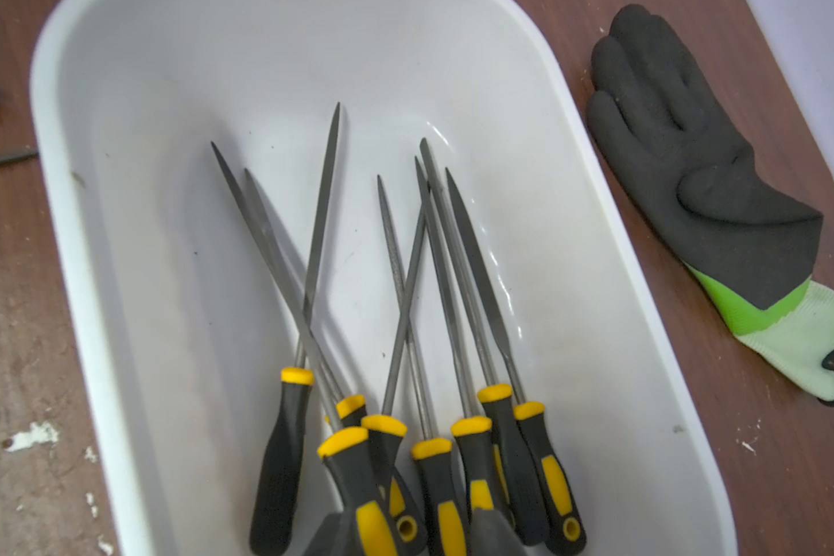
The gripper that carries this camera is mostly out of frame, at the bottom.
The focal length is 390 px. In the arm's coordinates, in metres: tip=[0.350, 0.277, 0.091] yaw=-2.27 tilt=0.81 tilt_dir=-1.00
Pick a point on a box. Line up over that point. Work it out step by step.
Box: at (86, 279)
Where the gripper would land: (365, 512)
Gap right in the image ~ -0.078 m
Gap up in the image ~ 0.054 m
Image right, in the arm's axes = (cos(yaw), sin(yaw)) = (cos(-2.27), sin(-2.27)) = (-0.644, -0.765)
Image up, in the arm's axes = (-sin(yaw), cos(yaw)) = (0.765, -0.644)
Move = gap right * image right + gap up * image up = -0.078 * (-0.644, -0.765) + 0.054 * (0.765, -0.644) = (0.092, 0.025) m
New position = tip + move = (0.350, 0.277) + (0.092, 0.025) = (0.442, 0.302) m
Distance to move = sqrt(0.092**2 + 0.025**2) = 0.095 m
Already lined up (within 0.02 m)? 0.095 >= 0.02, so no
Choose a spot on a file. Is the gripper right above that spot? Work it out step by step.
File: at (375, 494)
Where the gripper would land: (365, 512)
Gap right in the image ~ 0.003 m
Gap up in the image ~ 0.004 m
Image right, in the arm's axes = (cos(yaw), sin(yaw)) = (cos(-2.27), sin(-2.27)) = (-0.644, -0.765)
Image up, in the arm's axes = (-sin(yaw), cos(yaw)) = (0.765, -0.644)
Move = gap right * image right + gap up * image up = 0.003 * (-0.644, -0.765) + 0.004 * (0.765, -0.644) = (0.001, -0.005) m
New position = tip + move = (0.350, 0.277) + (0.001, -0.005) = (0.351, 0.272) m
Distance to move = sqrt(0.001**2 + (-0.005)**2) = 0.005 m
Lined up (within 0.02 m)? 0.005 < 0.02, so yes
